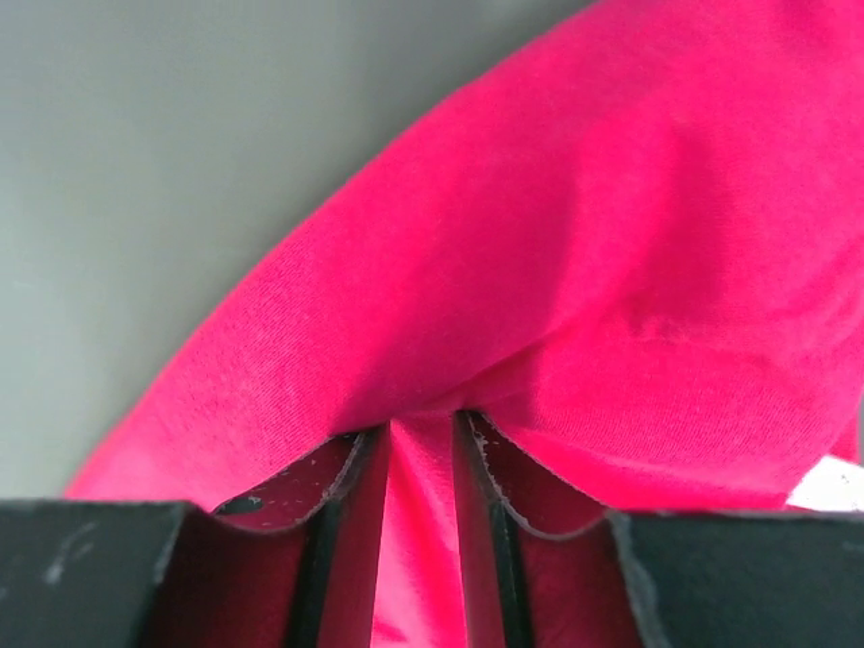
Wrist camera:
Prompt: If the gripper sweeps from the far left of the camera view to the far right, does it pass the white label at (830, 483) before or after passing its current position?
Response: after

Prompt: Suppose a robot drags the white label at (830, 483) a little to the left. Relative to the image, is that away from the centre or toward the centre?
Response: toward the centre

